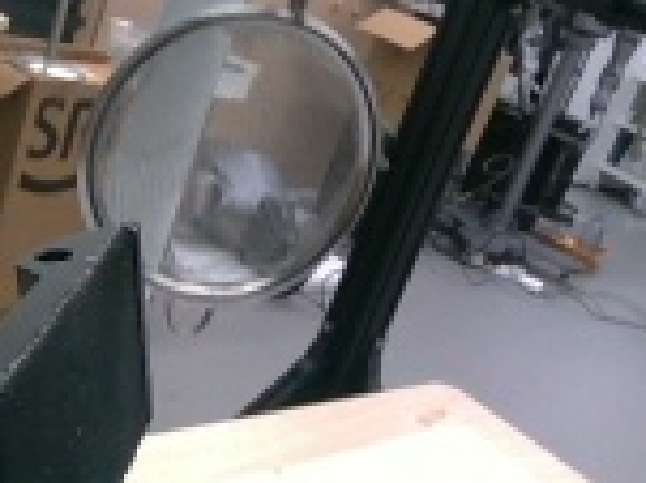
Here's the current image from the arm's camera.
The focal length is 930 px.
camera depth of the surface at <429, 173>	57.5 inches
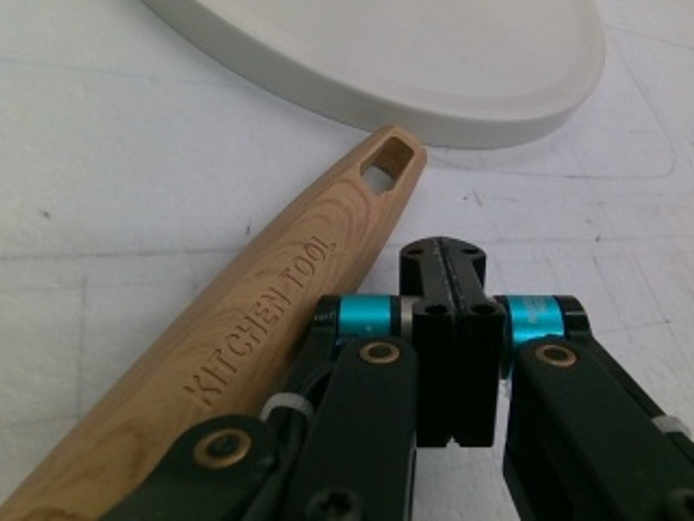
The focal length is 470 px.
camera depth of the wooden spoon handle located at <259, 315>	3.0 inches
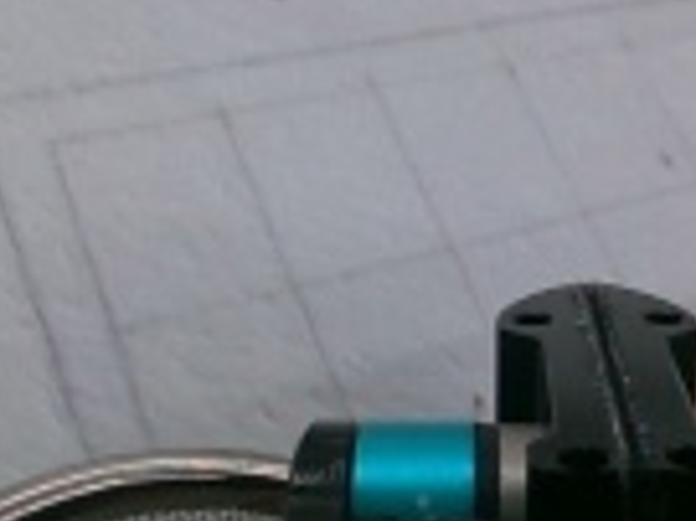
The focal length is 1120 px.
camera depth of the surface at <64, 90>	5.1 inches
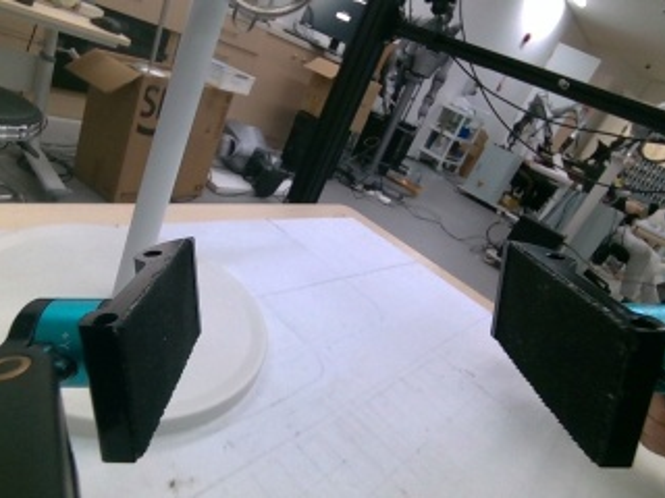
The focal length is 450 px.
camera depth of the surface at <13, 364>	2.4 inches
